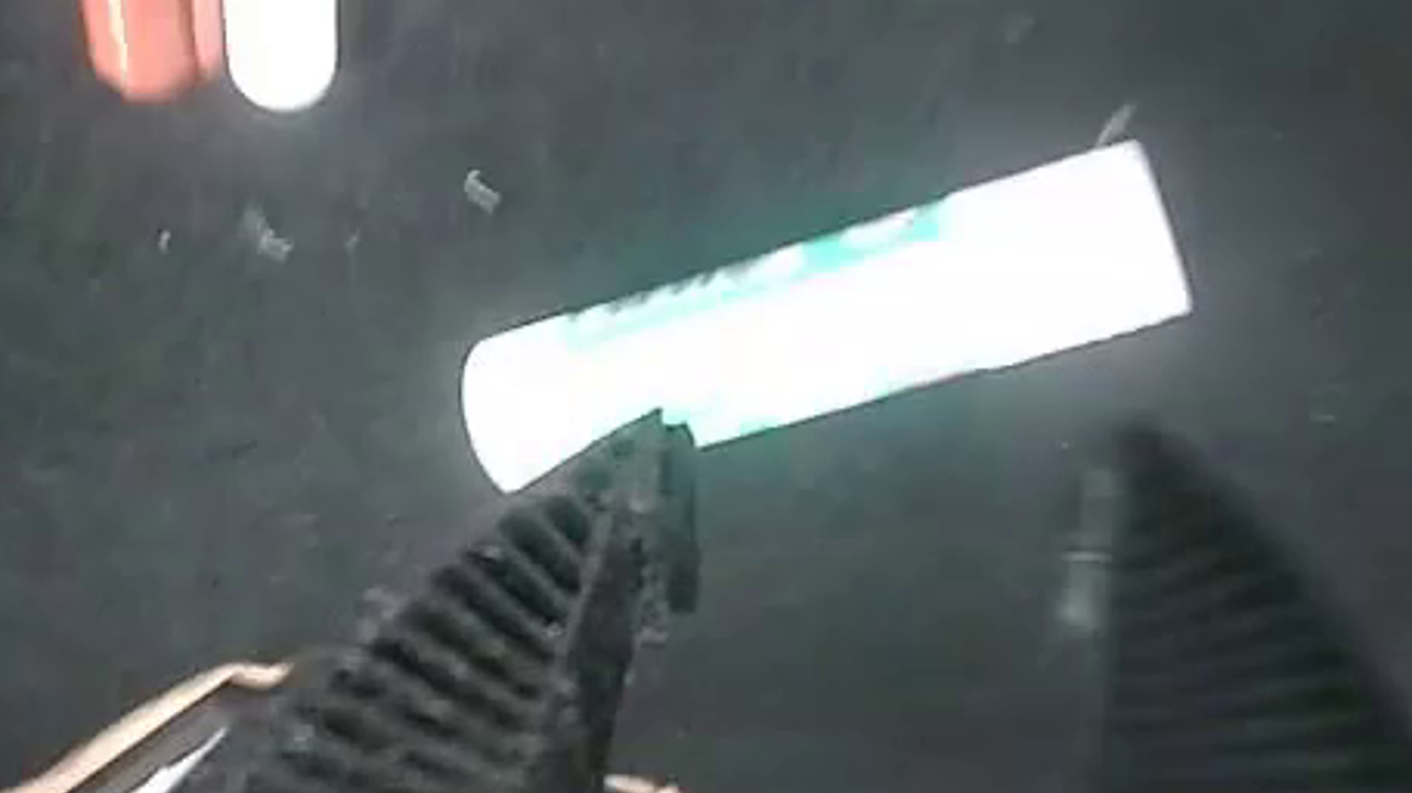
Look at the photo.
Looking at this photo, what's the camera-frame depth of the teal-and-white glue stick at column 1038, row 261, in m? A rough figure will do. 0.17 m
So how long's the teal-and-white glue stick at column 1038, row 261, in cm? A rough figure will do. 9 cm
